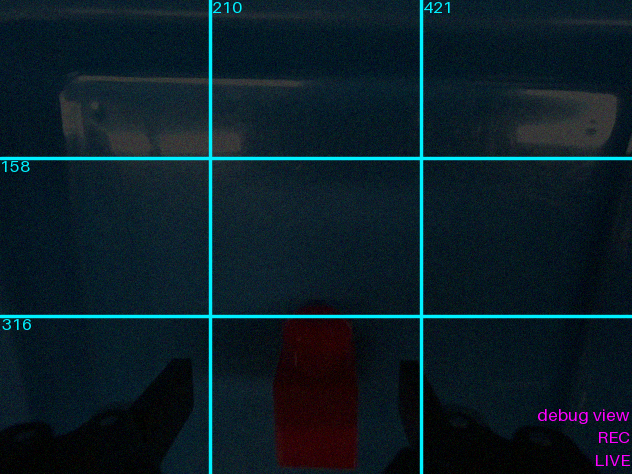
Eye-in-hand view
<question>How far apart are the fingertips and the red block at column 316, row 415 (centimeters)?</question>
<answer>3.0</answer>
